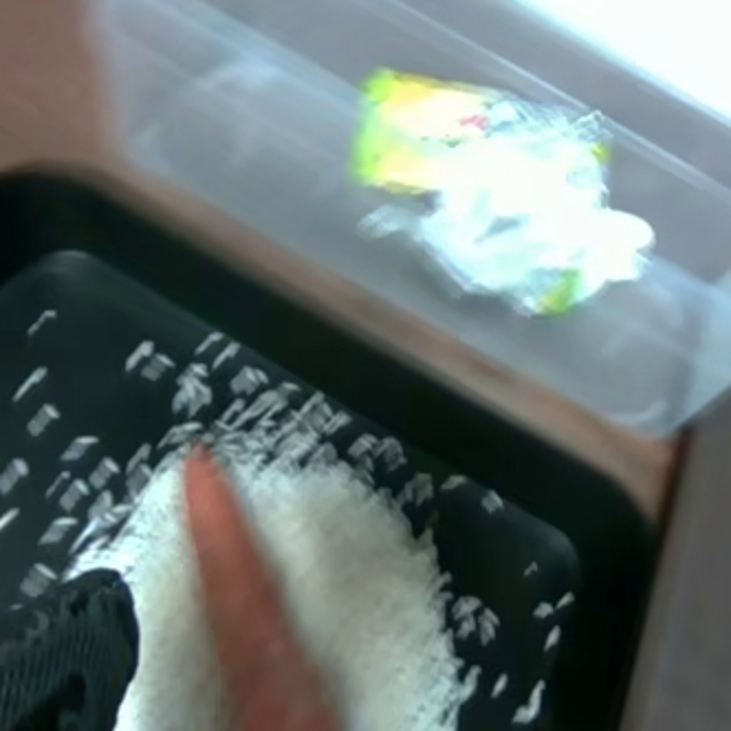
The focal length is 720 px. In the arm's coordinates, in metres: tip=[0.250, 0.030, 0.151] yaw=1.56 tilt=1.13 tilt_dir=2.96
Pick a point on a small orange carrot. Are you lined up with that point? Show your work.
Small orange carrot: at (245, 588)
Going straight down, the gripper lands: below the picture
Gap right in the picture: about -0.020 m
Gap up in the picture: about 0.043 m
Picture right, in the arm's axes = (cos(yaw), sin(yaw)) = (cos(1.56), sin(1.56)) = (0.011, 1.000)
Picture up, in the arm's axes = (-sin(yaw), cos(yaw)) = (-1.000, 0.011)
Move = gap right * picture right + gap up * picture up = -0.020 * (0.011, 1.000) + 0.043 * (-1.000, 0.011) = (-0.043, -0.020) m
New position = tip + move = (0.250, 0.030) + (-0.043, -0.020) = (0.207, 0.010) m
Distance to move = sqrt((-0.043)^2 + (-0.020)^2) = 0.047 m
Lined up (within 0.02 m)? 0.047 >= 0.02, so no
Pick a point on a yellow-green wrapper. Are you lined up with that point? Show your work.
Yellow-green wrapper: at (419, 133)
Going straight down, the gripper lands: below the picture
Gap right in the picture: about 0.005 m
Gap up in the picture: about 0.187 m
Picture right, in the arm's axes = (cos(yaw), sin(yaw)) = (cos(1.56), sin(1.56)) = (0.011, 1.000)
Picture up, in the arm's axes = (-sin(yaw), cos(yaw)) = (-1.000, 0.011)
Move = gap right * picture right + gap up * picture up = 0.005 * (0.011, 1.000) + 0.187 * (-1.000, 0.011) = (-0.187, 0.007) m
New position = tip + move = (0.250, 0.030) + (-0.187, 0.007) = (0.063, 0.037) m
Distance to move = sqrt((-0.187)^2 + 0.007^2) = 0.187 m
Lined up (within 0.02 m)? 0.187 >= 0.02, so no
